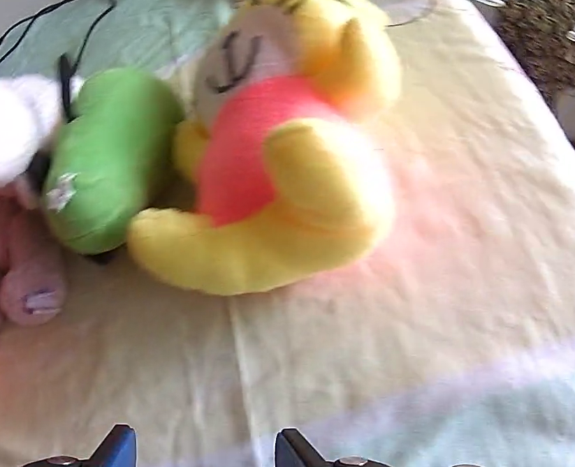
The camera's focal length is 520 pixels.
Which of these is closer to the viewer: the spot at (325, 234) or the spot at (279, 1)?
Answer: spot at (325, 234)
From where the camera stands, is the spot at (239, 410) or the spot at (508, 65) closer?
Answer: spot at (239, 410)
How far is the spot at (117, 282) located from the spot at (239, 410), in cm? Number only.
Answer: 11.7
Depth-wise, which is further back, the spot at (277, 374) or the spot at (117, 282)?
Answer: spot at (117, 282)
I'd like to know the distance between the spot at (325, 234) and the spot at (508, 65). Measure in cm. Number only.
Answer: 18.9
Quick one: depth of the spot at (166, 358), in cm? Number only.
Answer: 25.8
